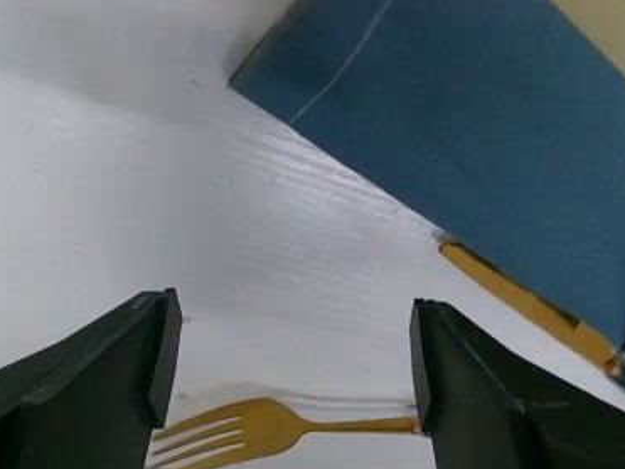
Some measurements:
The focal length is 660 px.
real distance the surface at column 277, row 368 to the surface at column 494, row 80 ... 13.0cm
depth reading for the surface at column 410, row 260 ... 22.7cm
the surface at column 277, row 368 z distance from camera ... 24.8cm
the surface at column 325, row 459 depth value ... 28.9cm
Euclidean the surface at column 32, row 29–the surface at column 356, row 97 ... 8.3cm
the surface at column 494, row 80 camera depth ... 18.3cm
